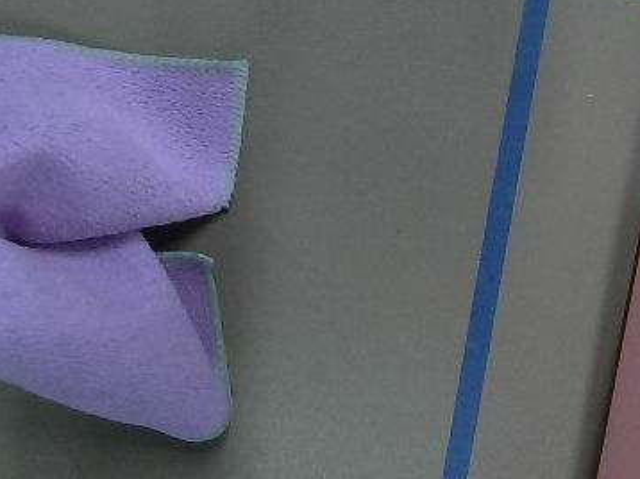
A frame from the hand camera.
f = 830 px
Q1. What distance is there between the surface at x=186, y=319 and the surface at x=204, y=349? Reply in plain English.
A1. Around 28 mm.

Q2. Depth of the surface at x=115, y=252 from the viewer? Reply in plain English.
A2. Close to 319 mm.

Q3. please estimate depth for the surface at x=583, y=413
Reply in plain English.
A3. The camera is 356 mm from the surface at x=583, y=413.

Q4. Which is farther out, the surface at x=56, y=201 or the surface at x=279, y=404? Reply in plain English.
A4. Probably the surface at x=279, y=404.

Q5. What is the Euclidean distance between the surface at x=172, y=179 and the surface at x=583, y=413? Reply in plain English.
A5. Around 197 mm.

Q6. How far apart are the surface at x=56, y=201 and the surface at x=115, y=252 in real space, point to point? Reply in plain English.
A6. Approximately 38 mm.

